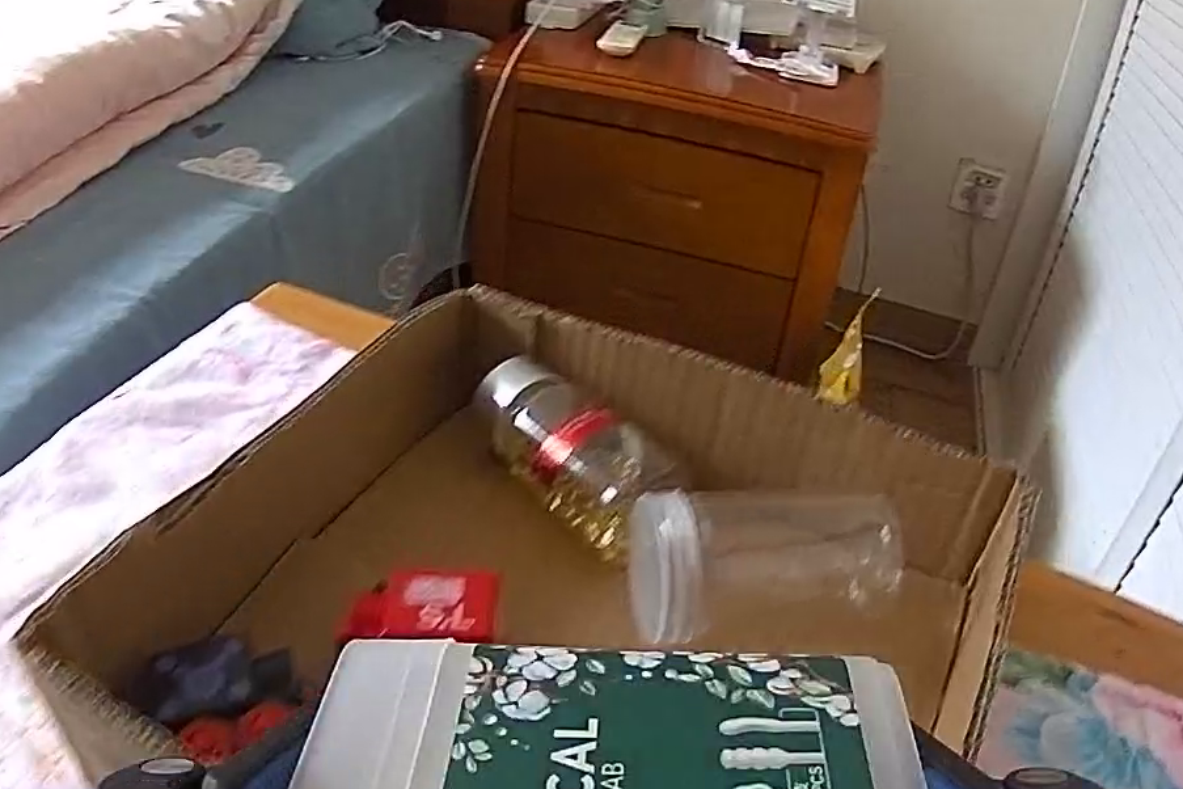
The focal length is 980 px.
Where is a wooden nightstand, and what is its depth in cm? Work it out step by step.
Position in the image: (675, 195)
Edge pixels: (491, 132), (850, 226)
Span in pixels = sqrt((850 - 491)**2 + (226 - 132)**2) = 371 px
Actual span ~ 44.3 cm
Depth = focal length * actual span / span in pixels = 980 * 44.3 / 371 = 117.0 cm
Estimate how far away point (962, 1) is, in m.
1.222
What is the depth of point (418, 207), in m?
1.079
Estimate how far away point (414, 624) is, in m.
0.299
